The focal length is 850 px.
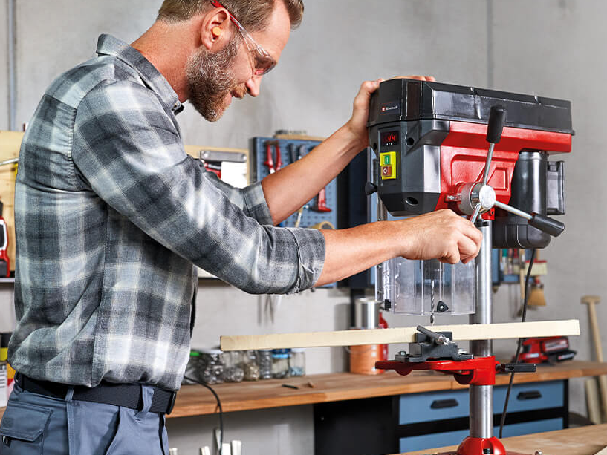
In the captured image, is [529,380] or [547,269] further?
[547,269]

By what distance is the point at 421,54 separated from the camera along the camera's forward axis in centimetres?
443

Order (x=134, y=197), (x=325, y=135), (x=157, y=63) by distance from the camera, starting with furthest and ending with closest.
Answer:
(x=325, y=135)
(x=157, y=63)
(x=134, y=197)

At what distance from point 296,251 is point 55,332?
1.34 feet

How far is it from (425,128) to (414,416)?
2048mm

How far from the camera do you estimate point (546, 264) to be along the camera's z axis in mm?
4550

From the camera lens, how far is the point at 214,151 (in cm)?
361

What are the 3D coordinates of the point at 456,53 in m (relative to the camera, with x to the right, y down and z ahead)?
(0.82, -0.94, 4.57)

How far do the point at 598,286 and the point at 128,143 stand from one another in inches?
141

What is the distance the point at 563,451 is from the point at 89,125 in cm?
127

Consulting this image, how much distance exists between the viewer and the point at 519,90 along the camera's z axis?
4.67 m

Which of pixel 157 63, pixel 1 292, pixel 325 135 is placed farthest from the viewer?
pixel 325 135

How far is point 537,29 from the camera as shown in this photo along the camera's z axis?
15.1 ft

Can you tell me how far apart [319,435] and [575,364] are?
130cm

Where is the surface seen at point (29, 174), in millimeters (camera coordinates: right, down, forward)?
(-447, -86, 1395)

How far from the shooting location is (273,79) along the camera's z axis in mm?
3913

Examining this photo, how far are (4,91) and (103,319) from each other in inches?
87.2

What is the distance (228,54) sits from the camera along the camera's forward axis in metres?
1.55

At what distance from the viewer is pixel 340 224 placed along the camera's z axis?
397cm

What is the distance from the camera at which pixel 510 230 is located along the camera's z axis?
1831 millimetres

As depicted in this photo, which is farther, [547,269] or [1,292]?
[547,269]

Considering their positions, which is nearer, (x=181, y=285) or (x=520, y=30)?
(x=181, y=285)

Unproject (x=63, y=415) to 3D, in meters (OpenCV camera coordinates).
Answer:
(-0.38, 0.30, 1.36)
